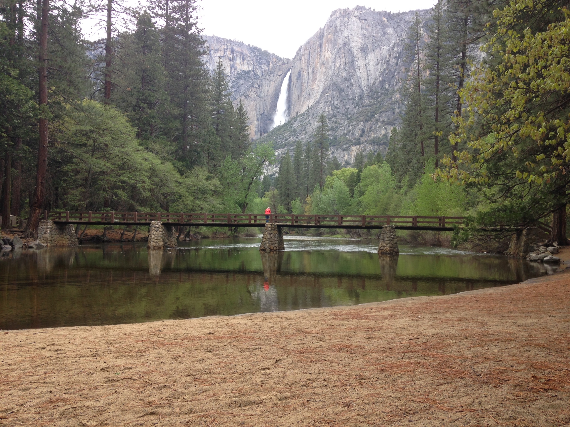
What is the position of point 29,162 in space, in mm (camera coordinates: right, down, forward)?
(-18758, -3764, 29000)

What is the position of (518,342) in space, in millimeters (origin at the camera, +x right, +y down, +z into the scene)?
(3210, 1778, 5430)

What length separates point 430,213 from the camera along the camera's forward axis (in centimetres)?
3678

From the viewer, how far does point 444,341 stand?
18.7 ft

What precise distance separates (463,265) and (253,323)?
18.1m

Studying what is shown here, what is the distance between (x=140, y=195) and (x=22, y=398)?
119 feet

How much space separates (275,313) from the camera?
954cm

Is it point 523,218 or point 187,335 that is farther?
point 523,218

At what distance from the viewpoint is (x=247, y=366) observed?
195 inches

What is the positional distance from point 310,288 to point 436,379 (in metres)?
10.7

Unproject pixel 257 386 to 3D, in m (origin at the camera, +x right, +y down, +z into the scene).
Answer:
(-0.30, 1.87, 4.28)

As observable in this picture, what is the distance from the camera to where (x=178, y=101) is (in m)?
48.6

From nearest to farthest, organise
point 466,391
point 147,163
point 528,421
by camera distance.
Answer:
point 528,421 → point 466,391 → point 147,163

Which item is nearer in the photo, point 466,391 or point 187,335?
point 466,391

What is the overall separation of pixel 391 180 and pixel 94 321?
50.7m

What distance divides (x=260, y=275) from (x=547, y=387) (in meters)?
15.0

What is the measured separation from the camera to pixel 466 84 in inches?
308

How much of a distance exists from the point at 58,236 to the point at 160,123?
18384 mm

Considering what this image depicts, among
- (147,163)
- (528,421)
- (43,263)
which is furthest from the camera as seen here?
(147,163)

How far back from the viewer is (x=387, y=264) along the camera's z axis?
914 inches

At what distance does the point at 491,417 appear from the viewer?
3.40 m

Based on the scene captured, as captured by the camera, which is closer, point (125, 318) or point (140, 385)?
point (140, 385)

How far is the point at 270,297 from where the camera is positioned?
13.0 meters
